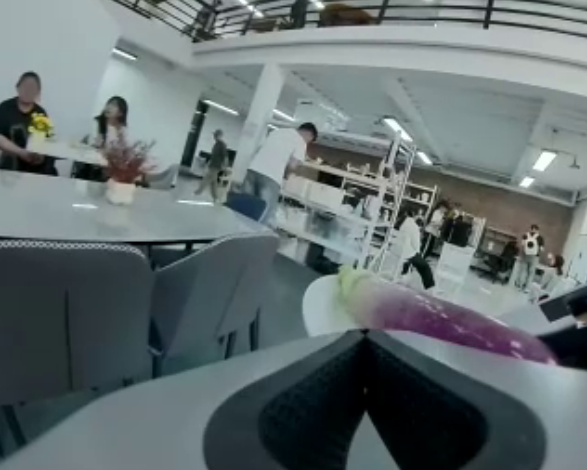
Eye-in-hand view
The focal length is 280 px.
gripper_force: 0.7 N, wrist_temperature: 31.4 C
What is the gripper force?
The gripper force reads 0.7 N.
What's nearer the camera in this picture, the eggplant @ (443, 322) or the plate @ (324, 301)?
The eggplant.
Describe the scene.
This is a bright indoor space with white tables, grey chairs, storage shelves and an upper level with a railing. Several people are sitting, standing or walking around. In the foreground, dark gripper jaws are close to a purple vegetable with a pale green end.
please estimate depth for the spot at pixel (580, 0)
Approximately 1.29 m.
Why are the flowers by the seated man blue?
They aren't blue; the flowers near the seated man are yellow.
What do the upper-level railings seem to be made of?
Dark painted metal
